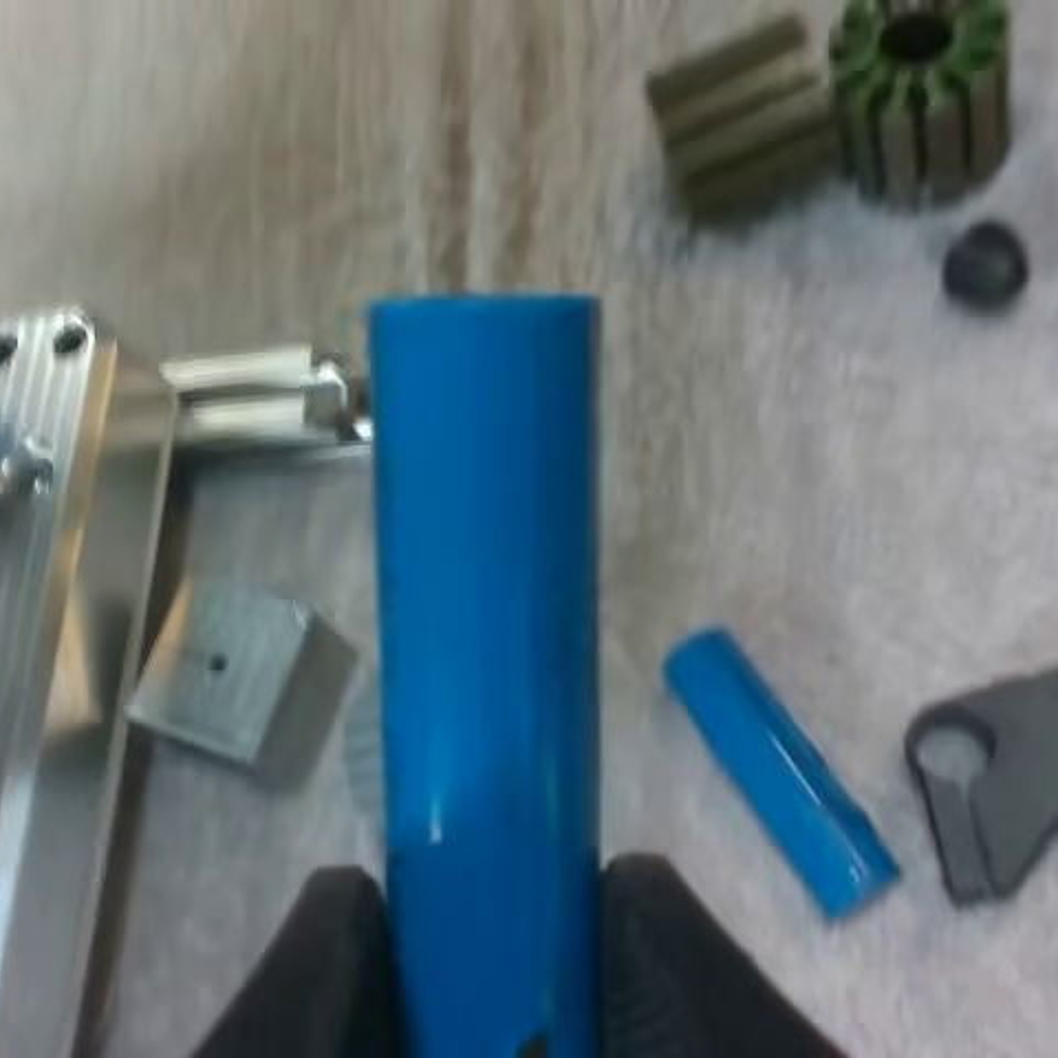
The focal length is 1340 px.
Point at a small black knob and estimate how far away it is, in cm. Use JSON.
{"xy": [984, 265], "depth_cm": 30.8}
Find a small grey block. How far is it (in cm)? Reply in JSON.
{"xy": [241, 682], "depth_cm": 32.5}
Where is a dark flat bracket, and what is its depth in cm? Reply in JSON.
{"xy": [1023, 761], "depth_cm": 26.8}
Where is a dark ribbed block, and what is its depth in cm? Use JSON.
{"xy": [737, 113], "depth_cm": 33.2}
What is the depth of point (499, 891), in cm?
8.9
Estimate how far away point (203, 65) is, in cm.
45.0
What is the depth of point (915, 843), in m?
0.282
